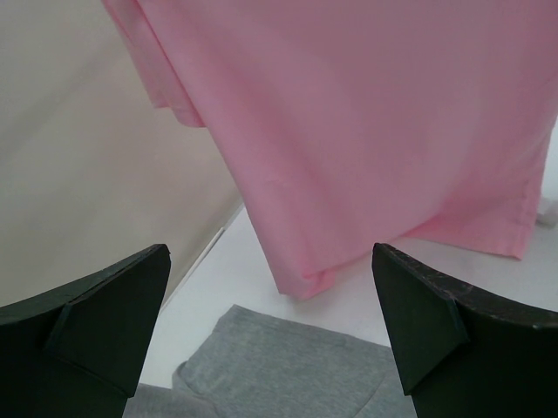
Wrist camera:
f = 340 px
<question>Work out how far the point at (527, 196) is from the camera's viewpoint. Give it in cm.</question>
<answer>The z-distance from the camera to the point at (527, 196) is 45.0 cm.</answer>
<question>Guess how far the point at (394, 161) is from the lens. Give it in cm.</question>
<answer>From the lens, the point at (394, 161) is about 40.8 cm away.</answer>
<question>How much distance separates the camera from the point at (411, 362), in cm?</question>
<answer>The depth of the point at (411, 362) is 10.5 cm.</answer>
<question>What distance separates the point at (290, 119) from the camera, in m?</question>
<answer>Looking through the camera, the point at (290, 119) is about 0.355 m away.</answer>
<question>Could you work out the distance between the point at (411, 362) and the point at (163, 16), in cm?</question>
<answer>distance from the point at (411, 362) to the point at (163, 16) is roughly 30.9 cm</answer>
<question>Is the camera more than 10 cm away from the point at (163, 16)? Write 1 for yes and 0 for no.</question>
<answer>1</answer>
